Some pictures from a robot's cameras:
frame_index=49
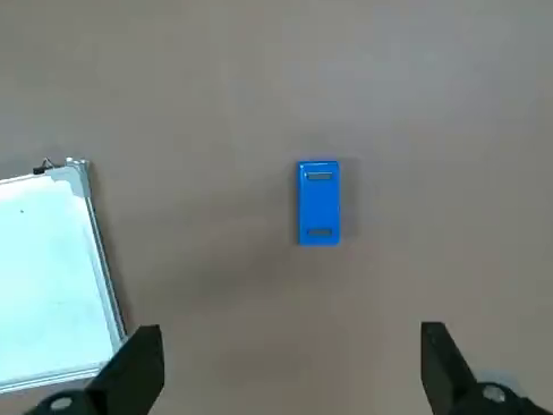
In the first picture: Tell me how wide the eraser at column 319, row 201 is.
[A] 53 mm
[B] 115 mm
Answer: [A]
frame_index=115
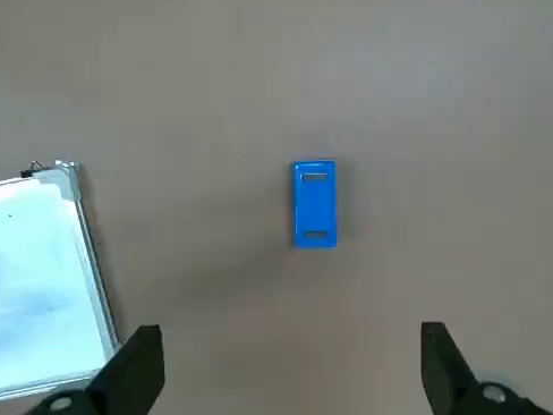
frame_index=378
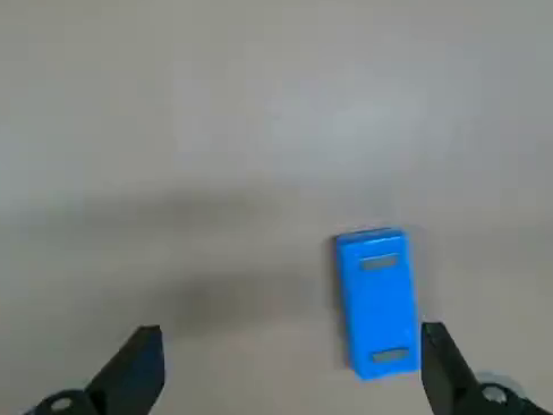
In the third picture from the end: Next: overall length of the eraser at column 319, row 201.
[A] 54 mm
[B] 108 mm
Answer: [B]
